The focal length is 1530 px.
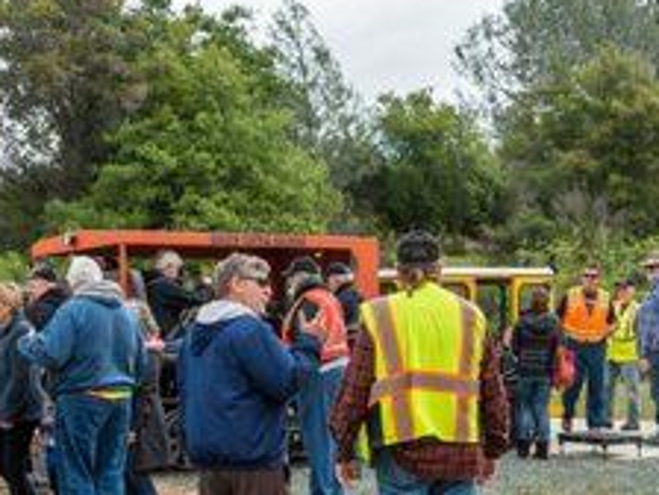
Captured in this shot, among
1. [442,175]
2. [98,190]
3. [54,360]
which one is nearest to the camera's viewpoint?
[54,360]

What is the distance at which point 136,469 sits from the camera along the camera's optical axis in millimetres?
9624

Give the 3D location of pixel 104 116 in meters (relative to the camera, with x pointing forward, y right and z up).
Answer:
(38.25, -5.60, 3.25)

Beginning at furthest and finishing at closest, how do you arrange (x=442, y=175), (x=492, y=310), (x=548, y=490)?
(x=442, y=175) > (x=492, y=310) > (x=548, y=490)

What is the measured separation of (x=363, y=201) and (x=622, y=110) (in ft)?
27.7

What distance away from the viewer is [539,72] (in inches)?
2182

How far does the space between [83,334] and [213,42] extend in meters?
31.8

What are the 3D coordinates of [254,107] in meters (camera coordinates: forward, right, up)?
(38.99, -1.90, 3.54)

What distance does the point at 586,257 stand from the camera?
3934 cm

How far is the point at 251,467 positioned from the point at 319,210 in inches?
1382

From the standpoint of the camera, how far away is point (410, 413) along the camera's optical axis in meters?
6.07

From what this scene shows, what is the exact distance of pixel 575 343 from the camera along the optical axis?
1559 cm

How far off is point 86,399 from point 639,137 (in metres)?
39.7

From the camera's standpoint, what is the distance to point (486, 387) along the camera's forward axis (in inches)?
247

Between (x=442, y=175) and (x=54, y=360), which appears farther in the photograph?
(x=442, y=175)

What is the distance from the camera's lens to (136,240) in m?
13.5

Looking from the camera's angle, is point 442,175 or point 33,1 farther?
point 442,175

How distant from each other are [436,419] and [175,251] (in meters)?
7.88

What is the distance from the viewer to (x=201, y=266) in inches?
694

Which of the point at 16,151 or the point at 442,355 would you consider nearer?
the point at 442,355

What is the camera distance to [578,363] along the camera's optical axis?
1577 centimetres

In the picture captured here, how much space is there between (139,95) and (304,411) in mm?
27772

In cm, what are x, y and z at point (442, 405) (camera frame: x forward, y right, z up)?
(610, 45, -63)
